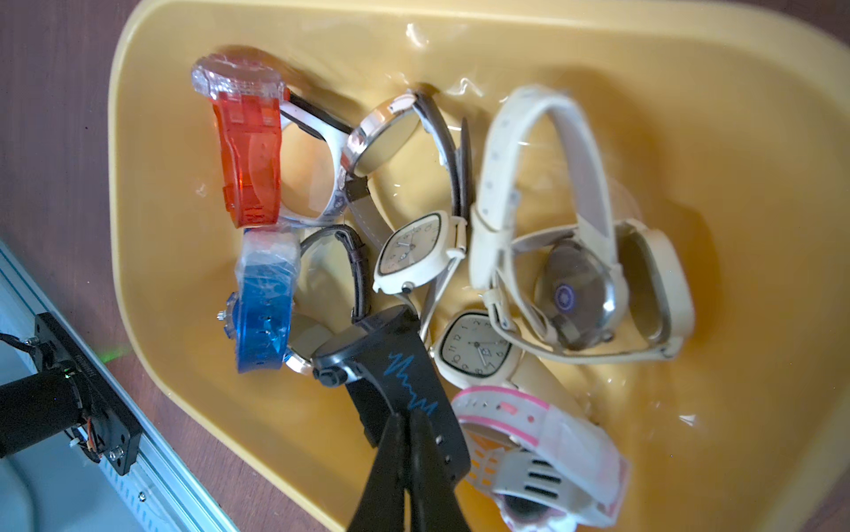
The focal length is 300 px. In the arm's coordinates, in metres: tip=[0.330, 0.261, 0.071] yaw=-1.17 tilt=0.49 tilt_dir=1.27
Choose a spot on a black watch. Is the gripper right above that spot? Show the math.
Black watch: pixel (382, 350)
Spot straight below the gripper: (445, 377)
Offset right in the image ≈ -0.016 m
Offset up in the image ≈ 0.019 m
Image right, in the arm's axes = (cos(yaw), sin(yaw)) = (cos(-1.17), sin(-1.17)) = (0.390, -0.921)
Image up, in the arm's axes = (-sin(yaw), cos(yaw)) = (0.921, 0.390)
Move = offset right * image right + offset up * image up = -0.016 * (0.390, -0.921) + 0.019 * (0.921, 0.390) = (0.011, 0.022) m
Target = tip + move = (0.330, 0.261) + (0.011, 0.022) = (0.341, 0.283) m
Length of the move = sqrt(0.011^2 + 0.022^2) = 0.025 m
Lined up (within 0.02 m)? 0.025 >= 0.02, so no
